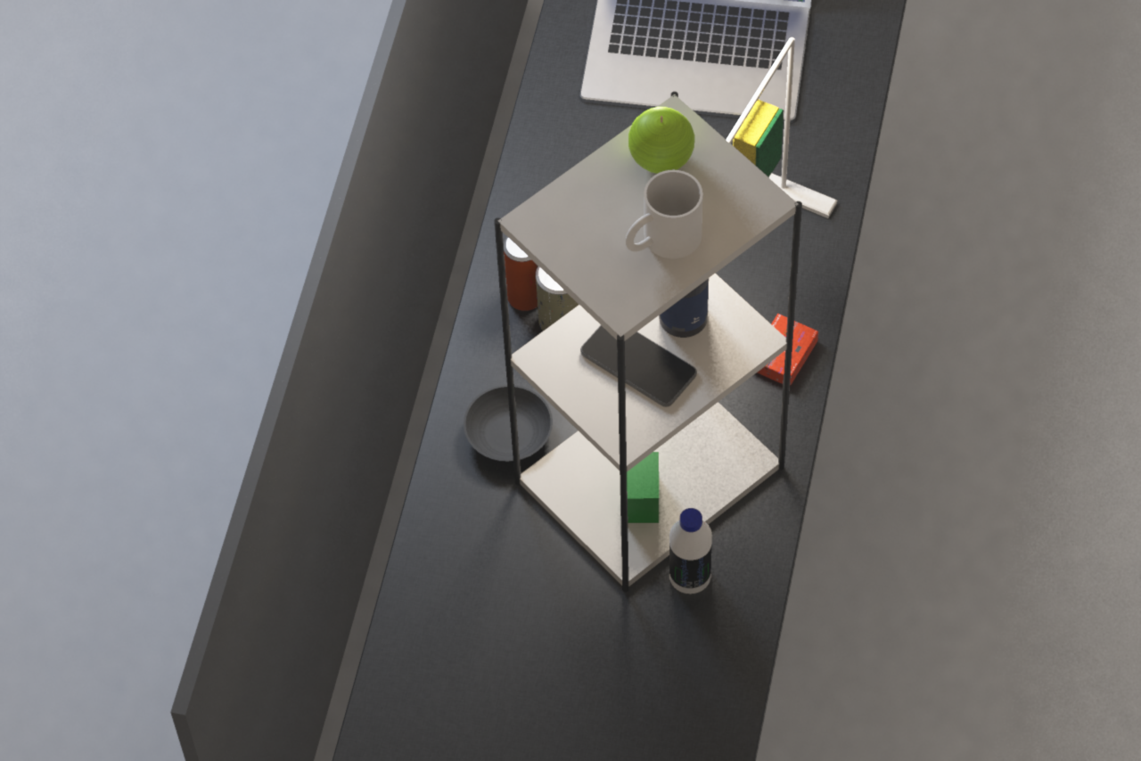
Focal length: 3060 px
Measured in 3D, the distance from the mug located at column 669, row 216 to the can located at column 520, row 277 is 74 centimeters.
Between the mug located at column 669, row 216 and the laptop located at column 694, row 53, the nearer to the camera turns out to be the mug.
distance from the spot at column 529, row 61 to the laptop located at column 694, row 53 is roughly 25 centimeters
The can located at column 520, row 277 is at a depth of 431 centimeters.
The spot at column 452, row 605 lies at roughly 413 centimeters from the camera.
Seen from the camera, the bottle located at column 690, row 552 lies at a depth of 404 centimeters.
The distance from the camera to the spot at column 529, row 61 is 463 centimeters.
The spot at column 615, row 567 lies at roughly 414 centimeters from the camera.
